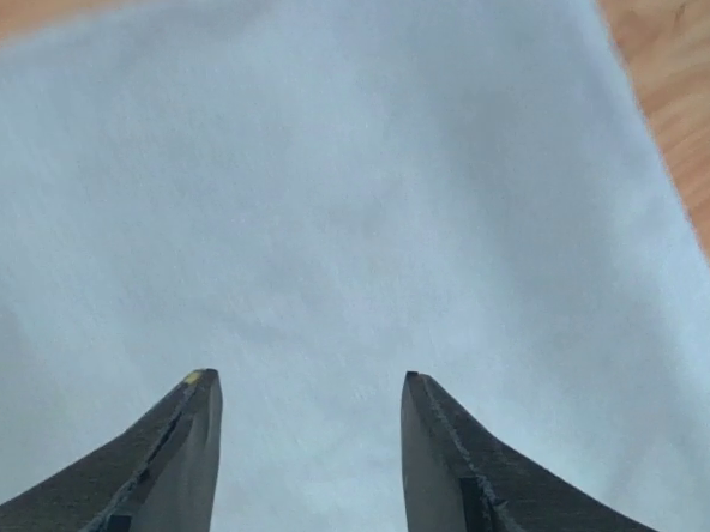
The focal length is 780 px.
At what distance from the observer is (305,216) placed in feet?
1.384

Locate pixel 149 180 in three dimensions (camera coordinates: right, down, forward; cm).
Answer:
(-10.6, -4.4, 39.6)

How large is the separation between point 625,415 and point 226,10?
1.084 ft

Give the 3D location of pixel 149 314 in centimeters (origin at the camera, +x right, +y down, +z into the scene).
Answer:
(-10.3, 2.4, 38.5)

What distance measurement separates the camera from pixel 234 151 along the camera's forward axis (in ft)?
1.357

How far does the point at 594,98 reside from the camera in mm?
501

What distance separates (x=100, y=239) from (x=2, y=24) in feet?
0.388

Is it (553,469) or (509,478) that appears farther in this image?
(553,469)

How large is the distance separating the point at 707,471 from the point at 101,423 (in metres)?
0.365

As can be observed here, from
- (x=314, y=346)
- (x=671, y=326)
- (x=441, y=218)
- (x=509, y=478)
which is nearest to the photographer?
(x=509, y=478)

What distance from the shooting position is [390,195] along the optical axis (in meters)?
0.441

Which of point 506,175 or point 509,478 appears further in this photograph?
point 506,175

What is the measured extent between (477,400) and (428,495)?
0.337m

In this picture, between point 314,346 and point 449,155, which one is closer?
point 314,346

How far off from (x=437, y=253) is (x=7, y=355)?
0.233 m

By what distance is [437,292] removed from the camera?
44.3 centimetres

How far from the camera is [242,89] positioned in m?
0.420

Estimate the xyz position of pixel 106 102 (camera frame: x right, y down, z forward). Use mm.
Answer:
(-127, -83, 394)

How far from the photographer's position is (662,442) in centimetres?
48.0

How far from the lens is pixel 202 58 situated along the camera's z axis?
41.5 centimetres

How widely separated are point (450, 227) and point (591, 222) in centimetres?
9.7

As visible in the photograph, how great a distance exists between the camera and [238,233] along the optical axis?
407 mm

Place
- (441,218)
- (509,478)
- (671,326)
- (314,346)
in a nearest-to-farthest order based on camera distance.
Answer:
(509,478) → (314,346) → (441,218) → (671,326)
